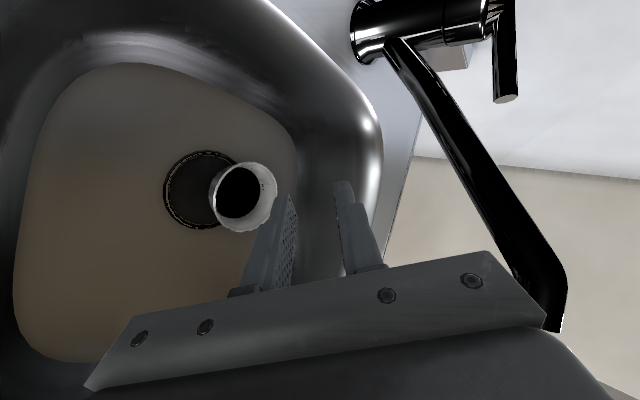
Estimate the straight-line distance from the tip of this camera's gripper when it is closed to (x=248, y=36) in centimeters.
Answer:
14.0

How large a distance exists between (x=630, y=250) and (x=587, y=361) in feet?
1.252

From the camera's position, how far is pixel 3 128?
13.3cm

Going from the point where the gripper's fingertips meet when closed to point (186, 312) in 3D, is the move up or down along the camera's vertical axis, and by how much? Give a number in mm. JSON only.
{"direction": "down", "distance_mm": 34}

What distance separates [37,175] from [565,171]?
4.193 ft

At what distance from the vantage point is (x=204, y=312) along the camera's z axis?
69 mm

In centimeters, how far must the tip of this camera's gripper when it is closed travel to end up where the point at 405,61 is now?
13.7

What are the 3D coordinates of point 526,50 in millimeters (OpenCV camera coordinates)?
(294, -213, 331)

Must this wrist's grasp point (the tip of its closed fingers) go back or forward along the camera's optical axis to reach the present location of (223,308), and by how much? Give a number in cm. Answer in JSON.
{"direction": "back", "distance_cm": 8.6}

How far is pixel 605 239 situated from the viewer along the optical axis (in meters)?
0.758

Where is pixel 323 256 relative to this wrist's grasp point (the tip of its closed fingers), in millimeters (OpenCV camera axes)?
(9, 92, 223)

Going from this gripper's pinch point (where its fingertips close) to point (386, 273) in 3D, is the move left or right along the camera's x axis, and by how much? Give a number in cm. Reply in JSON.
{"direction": "right", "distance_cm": 2.2}

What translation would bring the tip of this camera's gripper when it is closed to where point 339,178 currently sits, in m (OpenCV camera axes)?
(0.034, -0.034, 0.211)

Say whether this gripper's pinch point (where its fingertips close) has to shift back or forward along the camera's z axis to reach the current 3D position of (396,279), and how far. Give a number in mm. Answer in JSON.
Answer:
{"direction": "back", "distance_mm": 92}

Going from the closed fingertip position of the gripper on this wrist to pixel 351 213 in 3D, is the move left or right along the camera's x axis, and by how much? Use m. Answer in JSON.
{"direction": "right", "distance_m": 0.019}

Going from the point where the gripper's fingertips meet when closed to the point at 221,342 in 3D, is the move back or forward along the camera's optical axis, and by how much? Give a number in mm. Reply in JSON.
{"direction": "back", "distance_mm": 95}

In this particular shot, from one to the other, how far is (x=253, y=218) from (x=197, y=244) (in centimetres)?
7.9

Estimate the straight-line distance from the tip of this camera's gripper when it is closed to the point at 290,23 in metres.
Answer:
0.129

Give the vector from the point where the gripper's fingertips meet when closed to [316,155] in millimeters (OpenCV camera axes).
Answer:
(-2, -74, 228)

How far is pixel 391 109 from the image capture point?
30.5cm
